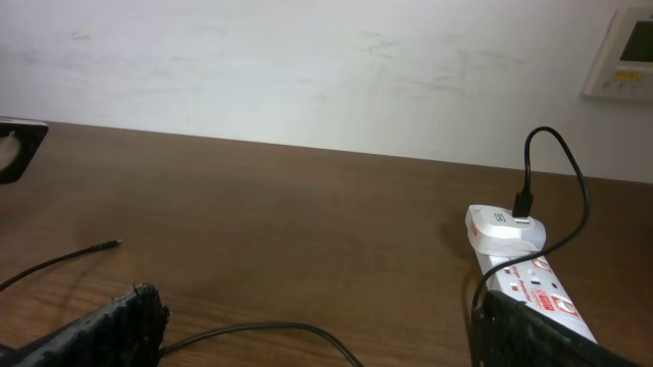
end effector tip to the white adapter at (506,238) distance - 12 in
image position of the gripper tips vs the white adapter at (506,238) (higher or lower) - lower
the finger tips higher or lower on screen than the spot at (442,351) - higher
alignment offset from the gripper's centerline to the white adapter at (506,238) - 7 in right; 5 in down
